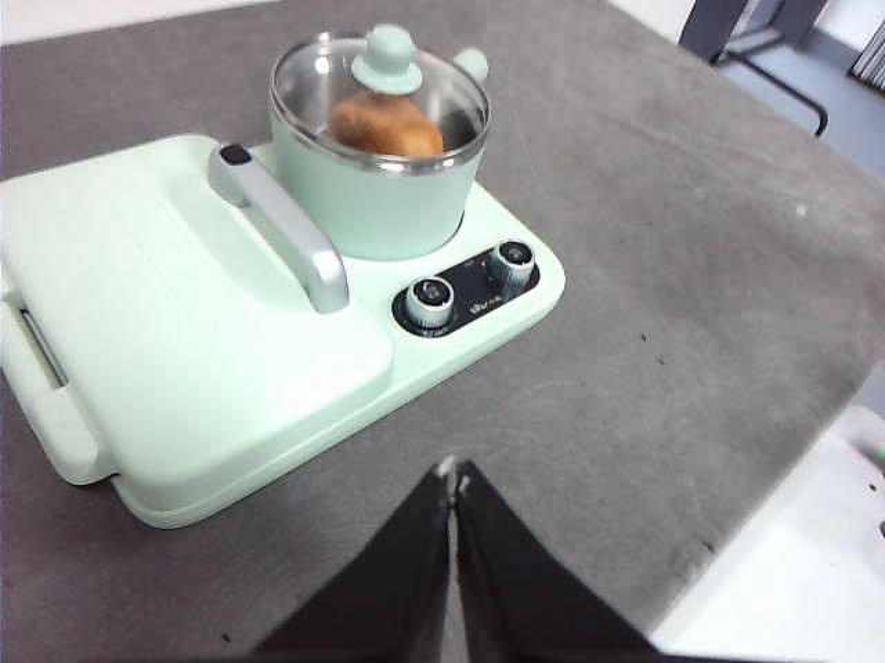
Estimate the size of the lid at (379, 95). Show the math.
Actual span ~ 15.6 cm
Endpoints: (273, 69), (487, 122)
Apparent span = sqrt((487 - 273)**2 + (122 - 69)**2) = 220 px
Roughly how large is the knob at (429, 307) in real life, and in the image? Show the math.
Actual span ~ 3.6 cm
Endpoints: (429, 278), (429, 328)
Apparent span = 328 - 278 = 50 px
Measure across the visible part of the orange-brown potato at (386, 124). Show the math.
Actual span ~ 8.1 cm
Endpoints: (331, 114), (440, 134)
Apparent span = sqrt((440 - 331)**2 + (134 - 114)**2) = 111 px
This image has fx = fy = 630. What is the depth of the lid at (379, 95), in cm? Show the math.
Depth = focal length * actual span / apparent span = 630 * 15.6 / 220 = 44.7 cm
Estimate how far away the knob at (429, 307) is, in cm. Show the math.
Depth = focal length * actual span / apparent span = 630 * 3.6 / 50 = 45.4 cm
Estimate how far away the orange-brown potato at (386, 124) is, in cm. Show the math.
Depth = focal length * actual span / apparent span = 630 * 8.1 / 111 = 46.0 cm
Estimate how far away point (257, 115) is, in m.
0.644
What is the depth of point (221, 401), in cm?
33.9
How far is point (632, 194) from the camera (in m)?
0.691
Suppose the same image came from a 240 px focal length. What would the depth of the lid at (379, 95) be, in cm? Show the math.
Depth = focal length * actual span / apparent span = 240 * 15.6 / 220 = 17.0 cm
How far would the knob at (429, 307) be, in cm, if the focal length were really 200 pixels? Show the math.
Depth = focal length * actual span / apparent span = 200 * 3.6 / 50 = 14.4 cm
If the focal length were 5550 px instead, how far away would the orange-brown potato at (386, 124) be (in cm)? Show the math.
Depth = focal length * actual span / apparent span = 5550 * 8.1 / 111 = 405.0 cm
